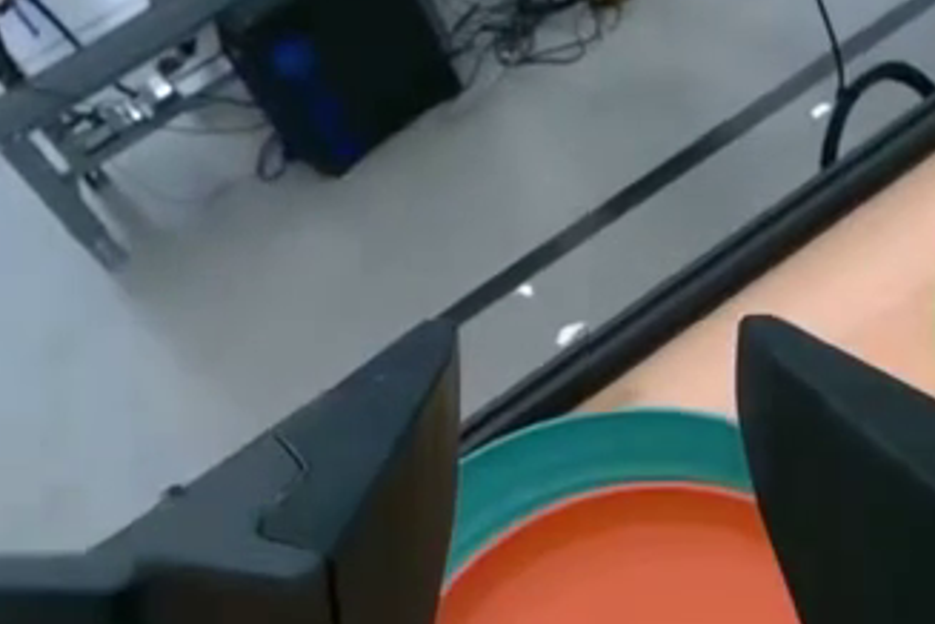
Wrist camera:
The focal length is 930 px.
<question>vertical offset of the teal plate at column 584, row 453 from the tool axis in the gripper's own frame, in mm? Digits only. Positive means down.</question>
<answer>180</answer>
<question>gripper to the red-orange plate at column 616, row 608 move?? left right up down fwd back
I need it in mm. Digits only. Use signs: + is right and down and forward.</question>
<answer>[31, 205, 177]</answer>
<question>Compute the distance along the gripper's forward axis from the finger tips to the teal plate at column 584, row 453. I need it in mm. Digits only.</question>
<answer>239</answer>
